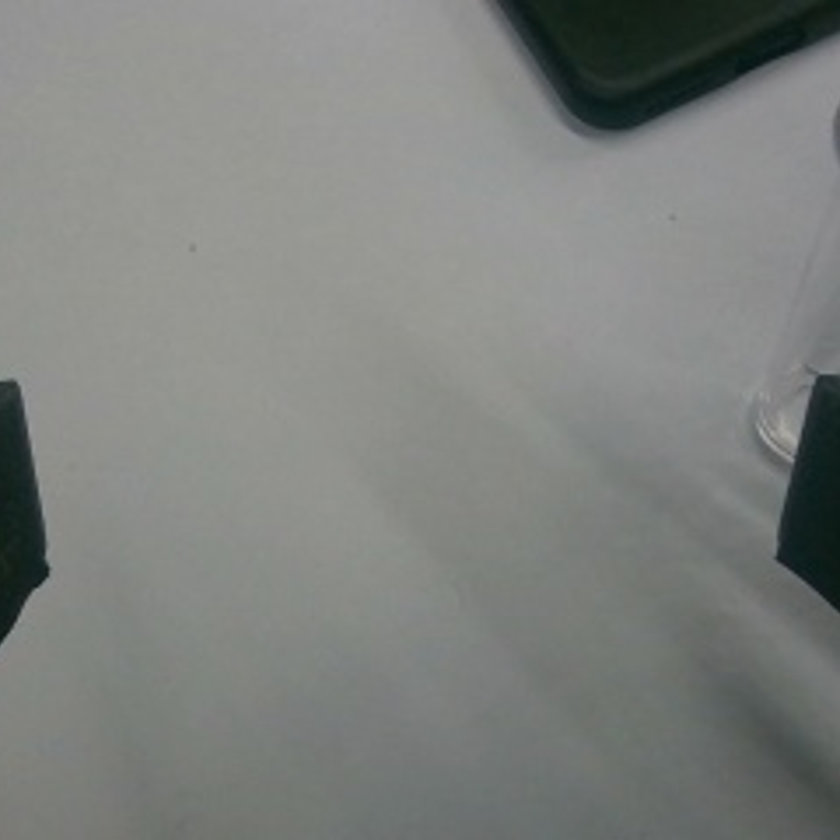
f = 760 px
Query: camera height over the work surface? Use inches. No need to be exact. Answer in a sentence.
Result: It's 6 in up.
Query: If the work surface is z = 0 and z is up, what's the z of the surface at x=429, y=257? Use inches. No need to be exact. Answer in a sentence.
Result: Its height is 0 in.
